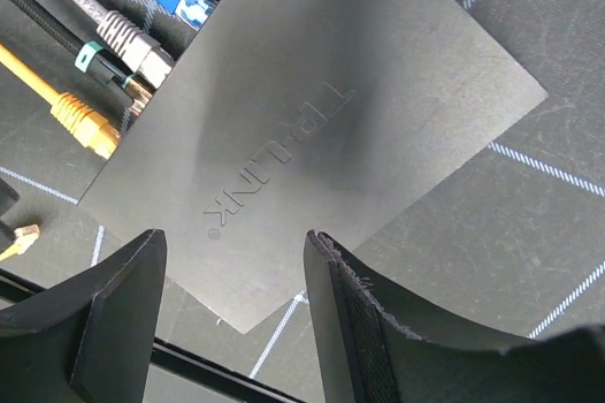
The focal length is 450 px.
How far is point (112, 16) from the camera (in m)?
0.171
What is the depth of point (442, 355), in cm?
5.0
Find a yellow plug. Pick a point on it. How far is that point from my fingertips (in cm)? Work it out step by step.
Where the fingertips would meet: at (233, 239), depth ≈ 14.9 cm
Yellow plug: at (91, 128), depth ≈ 19.1 cm
Ahead = object depth - fingertip depth = 19.1 - 14.9 = 4.2 cm
Right of the fingertips ≈ -6.1 cm
Down from the fingertips ≈ -4.2 cm
Total distance = √(ahead² + right² + down²) = √(4.2² + (-6.1)² + (-4.2)²) = 8.5 cm
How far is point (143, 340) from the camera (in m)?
0.116
